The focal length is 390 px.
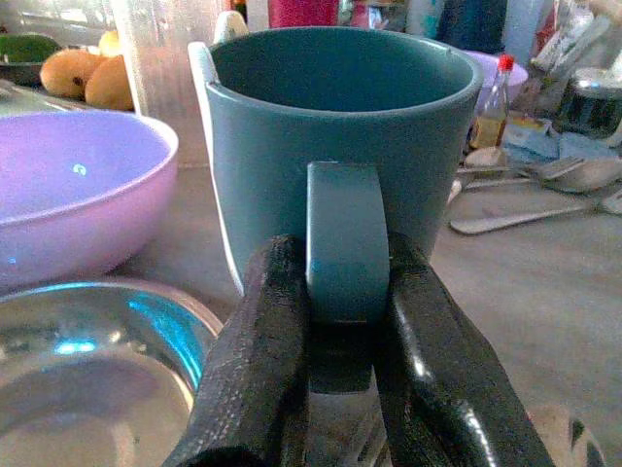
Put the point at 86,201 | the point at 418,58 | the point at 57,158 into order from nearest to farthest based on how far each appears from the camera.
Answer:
the point at 418,58 < the point at 86,201 < the point at 57,158

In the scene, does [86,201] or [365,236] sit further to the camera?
[86,201]

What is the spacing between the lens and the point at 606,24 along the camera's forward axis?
39.5 centimetres

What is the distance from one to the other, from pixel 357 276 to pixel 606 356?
166 millimetres

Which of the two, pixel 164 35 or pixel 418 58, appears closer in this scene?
pixel 418 58

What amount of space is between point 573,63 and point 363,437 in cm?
46.0

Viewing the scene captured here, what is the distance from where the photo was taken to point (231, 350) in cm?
5.8

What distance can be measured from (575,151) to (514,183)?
88mm

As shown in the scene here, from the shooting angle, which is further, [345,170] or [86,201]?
[86,201]

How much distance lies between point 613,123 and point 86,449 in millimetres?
480

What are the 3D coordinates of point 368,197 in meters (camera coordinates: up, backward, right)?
(0.006, -0.077, 0.011)

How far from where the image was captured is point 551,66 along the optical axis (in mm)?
431

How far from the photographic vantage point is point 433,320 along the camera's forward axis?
0.201 ft

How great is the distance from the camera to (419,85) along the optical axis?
0.446 feet

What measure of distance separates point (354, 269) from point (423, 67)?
95 millimetres

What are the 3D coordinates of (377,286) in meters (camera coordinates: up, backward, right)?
(-0.010, -0.068, 0.012)

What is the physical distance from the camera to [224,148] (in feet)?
0.323

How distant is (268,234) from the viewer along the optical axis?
102 mm

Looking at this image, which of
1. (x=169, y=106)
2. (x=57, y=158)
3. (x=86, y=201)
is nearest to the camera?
(x=86, y=201)

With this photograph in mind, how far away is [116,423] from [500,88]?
365 millimetres

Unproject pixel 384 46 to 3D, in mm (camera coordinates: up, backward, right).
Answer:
(64, -138, 26)

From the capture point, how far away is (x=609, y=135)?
1.259ft

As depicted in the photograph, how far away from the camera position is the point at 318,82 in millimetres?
150
